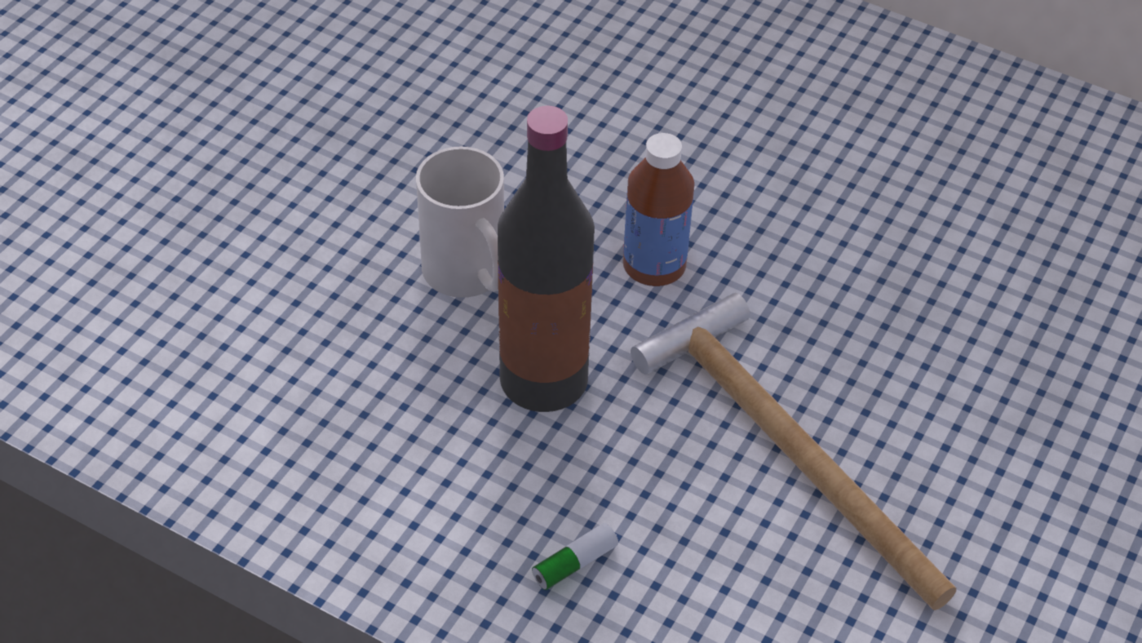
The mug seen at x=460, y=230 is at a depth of 1.6 m.
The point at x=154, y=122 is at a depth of 1.8 m.
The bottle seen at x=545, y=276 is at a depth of 1.4 m.
